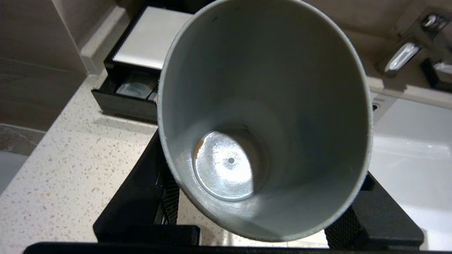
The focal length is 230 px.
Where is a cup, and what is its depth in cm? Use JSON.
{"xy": [263, 120], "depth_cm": 12.1}
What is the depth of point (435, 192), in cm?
49.8
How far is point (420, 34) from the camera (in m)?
0.396
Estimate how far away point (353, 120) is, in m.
0.069
